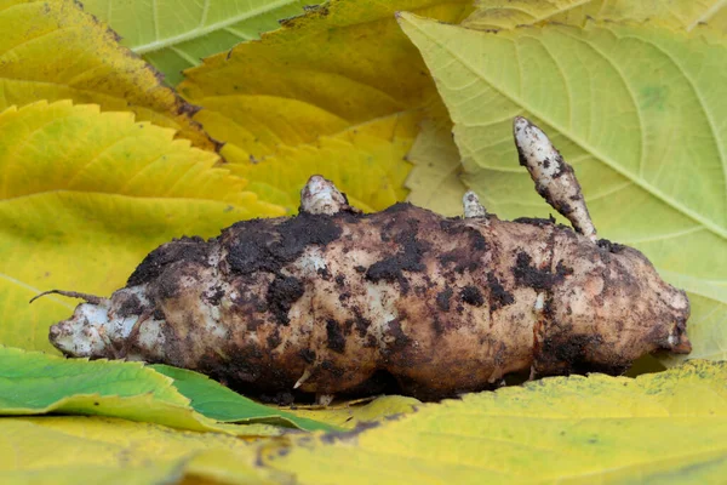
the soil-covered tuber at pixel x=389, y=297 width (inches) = 1.2
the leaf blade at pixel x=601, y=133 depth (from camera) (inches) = 8.8
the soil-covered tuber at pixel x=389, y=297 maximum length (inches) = 4.1
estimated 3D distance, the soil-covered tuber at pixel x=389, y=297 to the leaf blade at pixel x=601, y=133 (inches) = 2.4
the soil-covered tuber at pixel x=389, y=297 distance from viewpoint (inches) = 7.5
